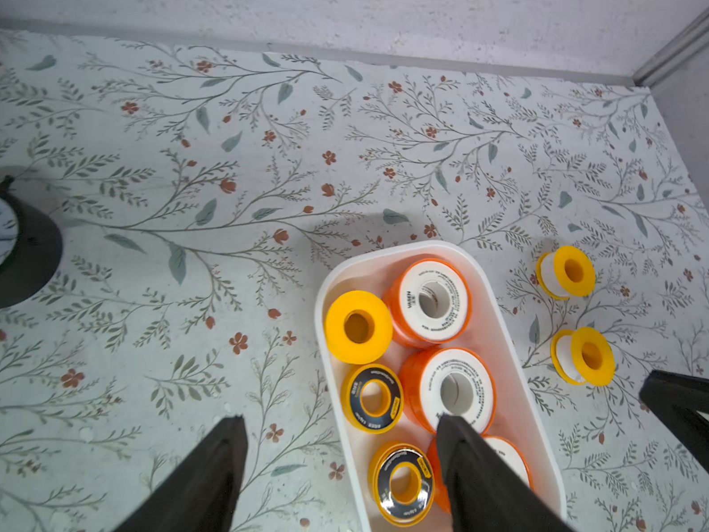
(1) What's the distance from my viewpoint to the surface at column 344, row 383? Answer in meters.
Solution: Somewhere near 0.277 meters.
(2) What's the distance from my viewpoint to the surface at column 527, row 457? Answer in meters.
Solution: Somewhere near 0.263 meters.
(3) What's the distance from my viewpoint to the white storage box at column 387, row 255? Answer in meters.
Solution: Somewhere near 0.266 meters.
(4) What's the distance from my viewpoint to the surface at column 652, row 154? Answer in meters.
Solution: Somewhere near 0.499 meters.
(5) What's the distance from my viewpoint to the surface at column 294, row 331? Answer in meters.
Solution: Somewhere near 0.293 meters.
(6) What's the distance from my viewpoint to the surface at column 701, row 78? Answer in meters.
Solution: Somewhere near 0.535 meters.
